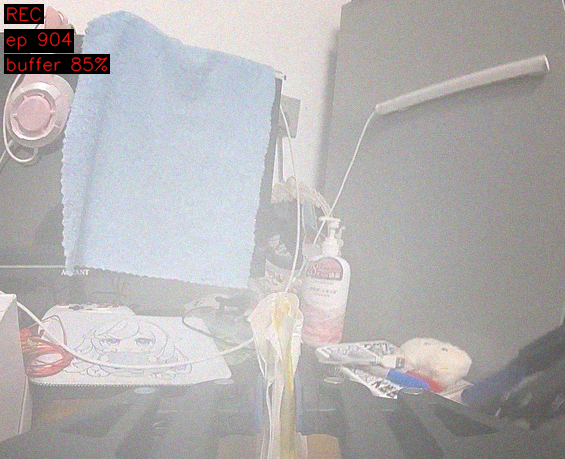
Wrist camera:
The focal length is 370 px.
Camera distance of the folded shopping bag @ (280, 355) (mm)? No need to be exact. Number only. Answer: 125
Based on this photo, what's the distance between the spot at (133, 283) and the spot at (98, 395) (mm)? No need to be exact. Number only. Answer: 281
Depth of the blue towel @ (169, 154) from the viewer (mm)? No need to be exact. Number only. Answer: 494
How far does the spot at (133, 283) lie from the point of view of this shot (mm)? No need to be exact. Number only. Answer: 565
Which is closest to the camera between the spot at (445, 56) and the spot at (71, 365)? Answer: spot at (71, 365)
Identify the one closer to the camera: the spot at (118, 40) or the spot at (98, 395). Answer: spot at (98, 395)
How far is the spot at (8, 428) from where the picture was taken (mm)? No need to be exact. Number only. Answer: 158
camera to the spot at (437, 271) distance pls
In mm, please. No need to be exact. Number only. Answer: 473
